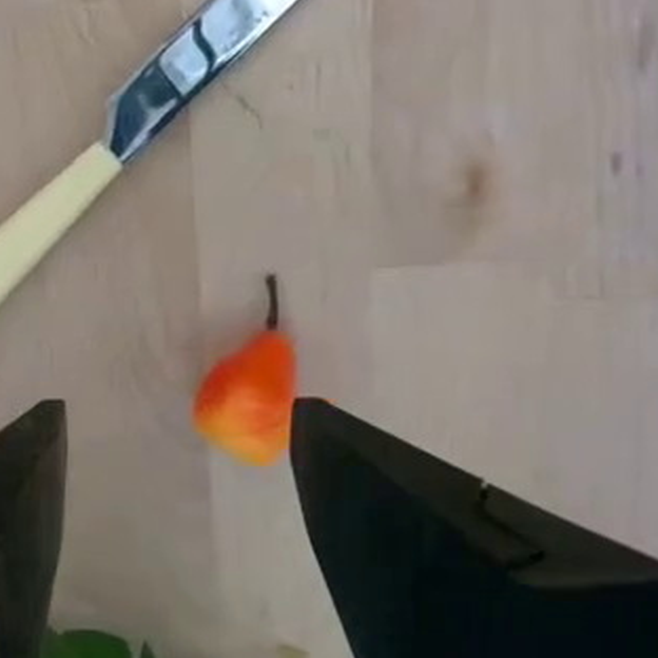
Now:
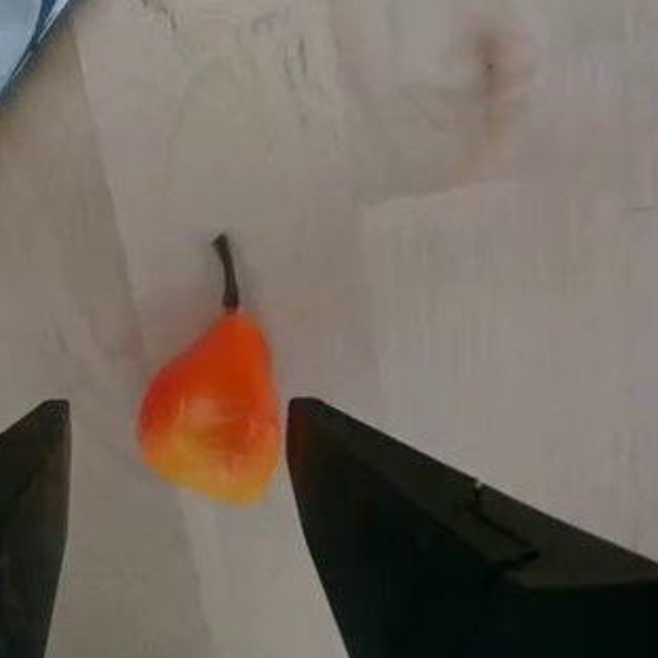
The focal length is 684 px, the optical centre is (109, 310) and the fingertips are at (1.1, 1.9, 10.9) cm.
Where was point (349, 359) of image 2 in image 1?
[353, 373]
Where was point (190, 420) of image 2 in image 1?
[233, 402]
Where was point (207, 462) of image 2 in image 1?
[243, 433]
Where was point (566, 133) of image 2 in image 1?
[523, 240]
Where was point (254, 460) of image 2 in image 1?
[275, 435]
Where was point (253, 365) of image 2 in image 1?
[283, 368]
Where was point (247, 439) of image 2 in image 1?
[273, 421]
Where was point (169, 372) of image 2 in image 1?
[222, 366]
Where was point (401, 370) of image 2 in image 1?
[389, 385]
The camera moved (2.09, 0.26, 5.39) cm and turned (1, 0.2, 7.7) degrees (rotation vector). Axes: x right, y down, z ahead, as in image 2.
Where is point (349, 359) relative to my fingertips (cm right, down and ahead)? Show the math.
Same point in image 1: (353, 373)
Lens distortion: small
Without the rotation = (353, 373) rotated by (-1, -0.2, -7.7) degrees = (358, 352)
Disparity in x = 358 − 349 = 9 px, too small to triangulate
Depth by eye ≈ 14.1 cm
Right of the camera = (x − centre x) × depth / focal length = (349 − 109) × 14.1 / 684 = 4.9 cm
Down from the camera = (y − centre y) × depth / focal length = (359 − 310) × 14.1 / 684 = 1.0 cm
From the fingertips = (right, down, depth) − fingertips = (4.9, 1.0, 14.1) − (1.1, 1.9, 10.9) = (3.8, -0.9, 3.2) cm
Would closing now pinch that exact spot? no
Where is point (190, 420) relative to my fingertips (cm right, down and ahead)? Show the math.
Same point in image 1: (233, 402)
Lens distortion: small
Without the rotation = (233, 402) rotated by (-1, -0.2, -7.7) degrees = (243, 397)
Disparity in x = 243 − 190 = 53 px
Pixels from centre = 243 − 109 = 134 px
Depth = (focal length × move right − pixels from centre × move ahead) / disparity = (684 × 2.09 − 134 × 5.39) / 53 = (1429.56 − 722.26) / 53 = 707.3 / 53 = 13.3 cm
Right of the camera = (x − centre x) × depth / focal length = (190 − 109) × 13.3 / 684 = 1.6 cm
Down from the camera = (y − centre y) × depth / focal length = (420 − 310) × 13.3 / 684 = 2.1 cm
From the fingertips = (right, down, depth) − fingertips = (1.6, 2.1, 13.3) − (1.1, 1.9, 10.9) = (0.5, 0.2, 2.4) cm
Would closing now pinch that exact spot? no
